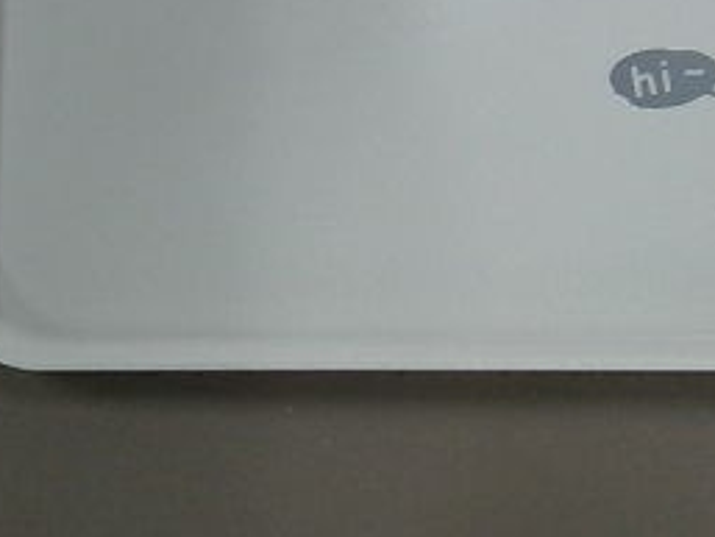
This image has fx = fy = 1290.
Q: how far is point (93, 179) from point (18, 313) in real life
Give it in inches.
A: 1.7
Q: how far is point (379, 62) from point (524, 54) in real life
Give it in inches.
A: 1.6
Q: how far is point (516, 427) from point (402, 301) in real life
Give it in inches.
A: 1.8
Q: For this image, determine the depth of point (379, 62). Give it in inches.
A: 14.3
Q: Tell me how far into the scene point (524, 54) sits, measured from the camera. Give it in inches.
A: 14.1
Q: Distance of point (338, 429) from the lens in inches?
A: 13.8
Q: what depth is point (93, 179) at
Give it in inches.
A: 14.5
